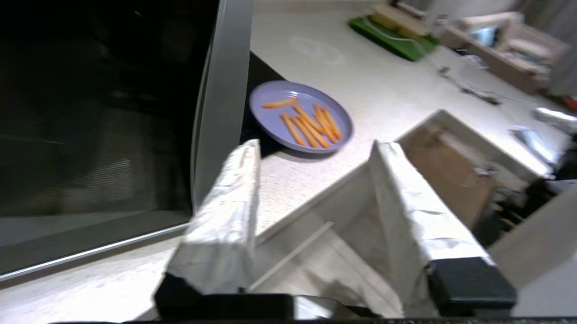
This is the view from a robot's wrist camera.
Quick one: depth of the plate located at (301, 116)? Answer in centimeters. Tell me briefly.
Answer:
54.3 centimeters.
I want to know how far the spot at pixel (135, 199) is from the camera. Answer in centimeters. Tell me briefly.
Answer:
About 34.1 centimeters from the camera.
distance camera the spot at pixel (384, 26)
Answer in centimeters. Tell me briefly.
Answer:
Roughly 100.1 centimeters from the viewpoint.
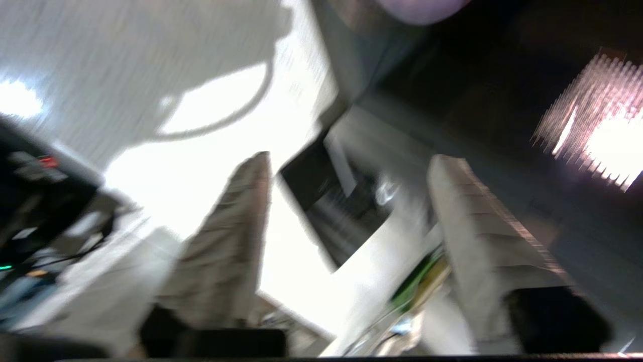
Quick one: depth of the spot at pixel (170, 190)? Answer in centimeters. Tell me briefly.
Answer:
25.2 centimeters.
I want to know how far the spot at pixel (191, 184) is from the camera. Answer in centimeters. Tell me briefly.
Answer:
About 26.3 centimeters from the camera.
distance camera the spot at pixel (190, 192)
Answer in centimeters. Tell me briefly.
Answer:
Roughly 26.8 centimeters from the viewpoint.
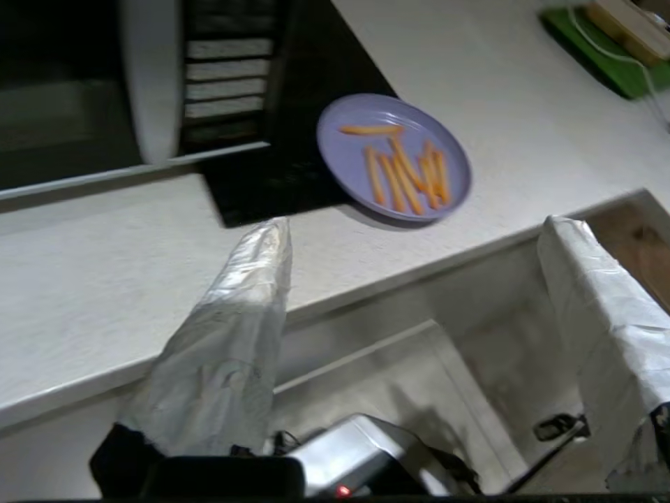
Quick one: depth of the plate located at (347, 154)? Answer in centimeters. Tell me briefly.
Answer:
52.0 centimeters.
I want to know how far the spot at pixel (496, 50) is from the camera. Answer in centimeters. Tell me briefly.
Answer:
About 77.1 centimeters from the camera.
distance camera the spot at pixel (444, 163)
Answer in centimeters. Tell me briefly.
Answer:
Roughly 56.7 centimeters from the viewpoint.
